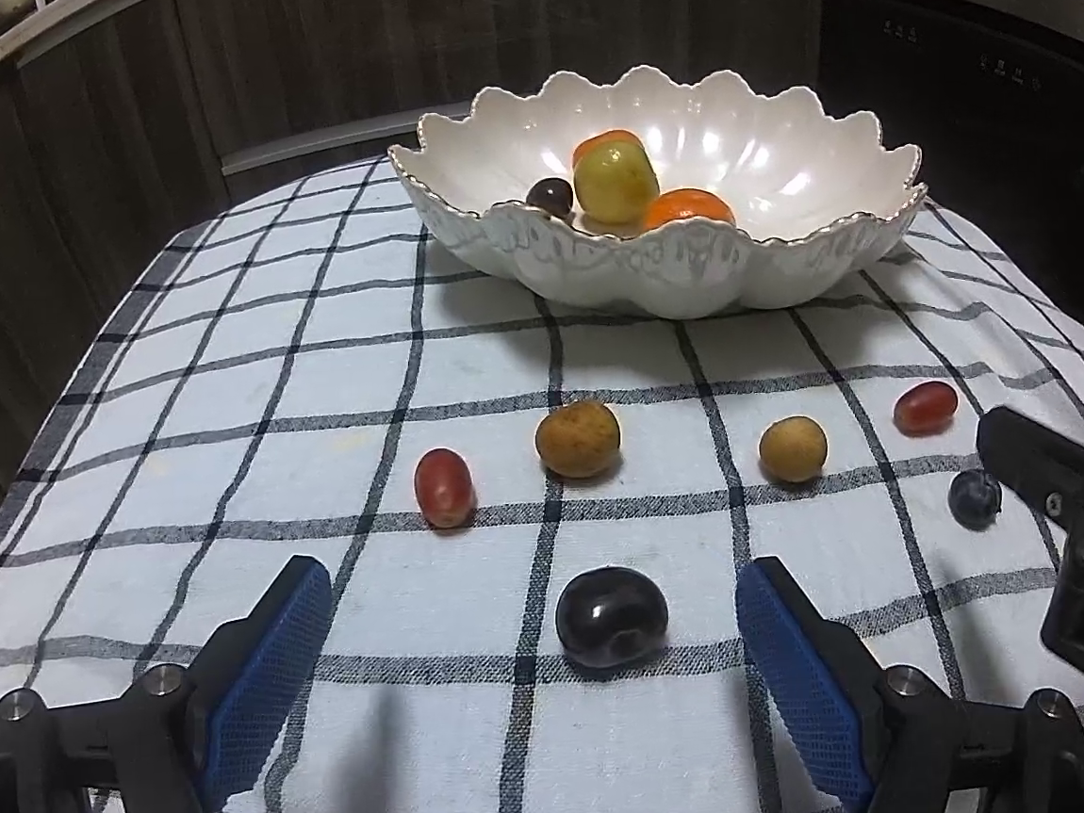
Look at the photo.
Prompt: Would lifting the checked cloth at column 314, row 368 straight up in the picture leave it on the left side of the image?
Response: Yes

Prompt: Suppose the photo fades out column by column, beginning on the right. Is the checked cloth at column 314, row 368 gone before the middle of the picture?
Response: No

